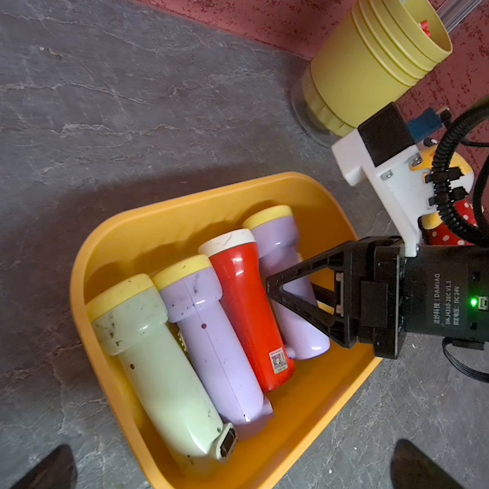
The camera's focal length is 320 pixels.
- how much sideways and how much vertical for the gripper to target the orange tray at (150, 236)
[A] 5.6 cm to the left, 1.5 cm up
[B] 5.6 cm to the right, 1.5 cm up
- A
- Is the orange tray at (150, 236) still farther away than 6.5 cm along the line the tool tip is pointing?
[A] Yes
[B] No
- A
